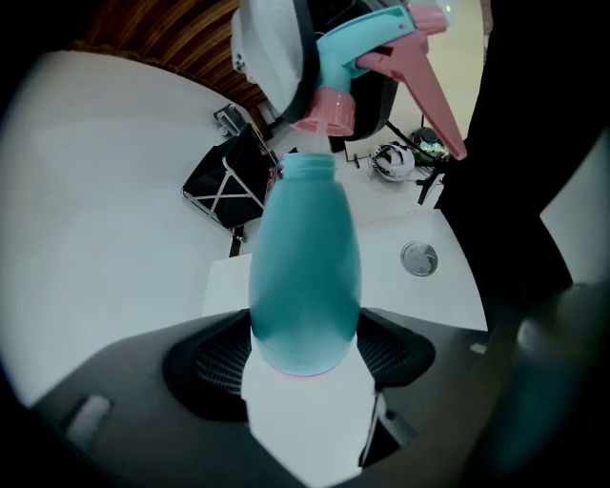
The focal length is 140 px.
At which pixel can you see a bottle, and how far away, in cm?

<305, 276>, 6cm

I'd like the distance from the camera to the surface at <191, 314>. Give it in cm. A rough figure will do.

79cm.

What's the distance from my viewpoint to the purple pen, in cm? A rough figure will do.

Purple pen not visible.

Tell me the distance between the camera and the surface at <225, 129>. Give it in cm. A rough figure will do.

139cm.

